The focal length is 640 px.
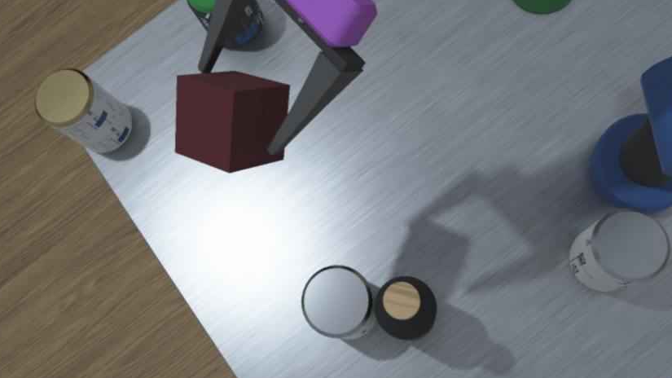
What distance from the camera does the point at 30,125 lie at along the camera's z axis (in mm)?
1824

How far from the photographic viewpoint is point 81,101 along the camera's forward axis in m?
0.749

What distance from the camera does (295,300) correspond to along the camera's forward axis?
0.769 meters

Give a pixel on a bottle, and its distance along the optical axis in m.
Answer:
(405, 308), 0.522 m

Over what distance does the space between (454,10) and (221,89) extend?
0.499 meters

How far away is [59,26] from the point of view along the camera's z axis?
1889 millimetres

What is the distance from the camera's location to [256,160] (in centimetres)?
45.0

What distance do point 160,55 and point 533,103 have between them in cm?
49.6

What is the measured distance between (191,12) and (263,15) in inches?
4.06

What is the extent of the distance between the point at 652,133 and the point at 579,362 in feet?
0.869

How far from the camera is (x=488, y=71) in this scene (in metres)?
0.804

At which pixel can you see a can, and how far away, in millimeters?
(339, 303), 651 millimeters

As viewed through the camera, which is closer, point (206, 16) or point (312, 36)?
point (312, 36)

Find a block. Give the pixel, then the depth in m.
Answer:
(229, 119), 0.421 m

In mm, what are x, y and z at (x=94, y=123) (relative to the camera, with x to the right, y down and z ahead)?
(-289, -79, 772)

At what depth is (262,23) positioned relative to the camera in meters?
0.856

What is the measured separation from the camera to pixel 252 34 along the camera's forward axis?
33.13 inches

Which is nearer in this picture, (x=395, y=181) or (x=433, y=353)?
(x=433, y=353)

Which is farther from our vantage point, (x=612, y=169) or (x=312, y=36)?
(x=612, y=169)

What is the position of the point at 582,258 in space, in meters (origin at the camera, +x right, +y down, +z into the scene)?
(0.259, 0.073, 0.673)
